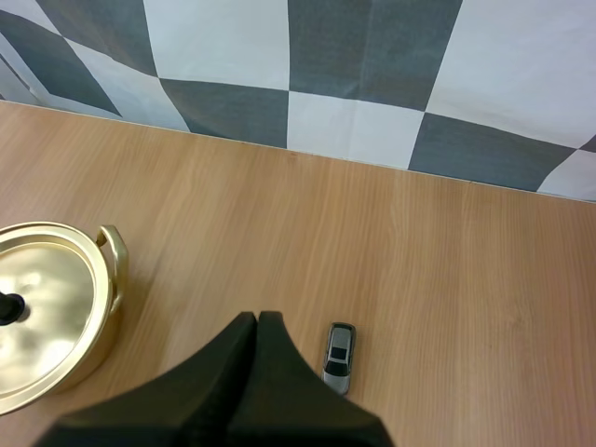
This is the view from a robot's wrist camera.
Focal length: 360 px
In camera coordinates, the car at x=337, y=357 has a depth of 13.1 inches.
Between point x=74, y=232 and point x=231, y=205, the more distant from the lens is point x=231, y=205.
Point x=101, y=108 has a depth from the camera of 22.5 inches.
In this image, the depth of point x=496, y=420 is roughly 12.8 inches.
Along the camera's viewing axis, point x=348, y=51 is 14.1 inches out.
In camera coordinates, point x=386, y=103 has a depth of 15.5 inches.
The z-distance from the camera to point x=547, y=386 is 13.3 inches.
